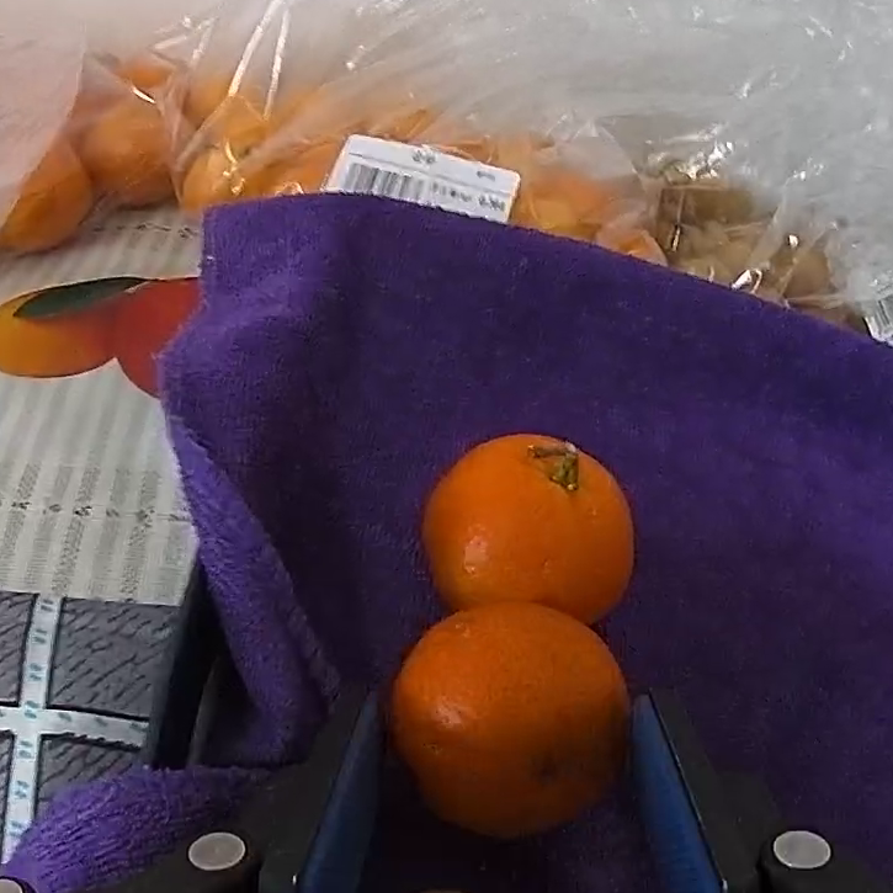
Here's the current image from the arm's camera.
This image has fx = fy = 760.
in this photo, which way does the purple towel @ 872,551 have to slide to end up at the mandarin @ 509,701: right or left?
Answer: left
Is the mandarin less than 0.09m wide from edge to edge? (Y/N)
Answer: Y
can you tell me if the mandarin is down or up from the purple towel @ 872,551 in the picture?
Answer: down
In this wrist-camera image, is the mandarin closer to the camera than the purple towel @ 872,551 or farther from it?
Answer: closer
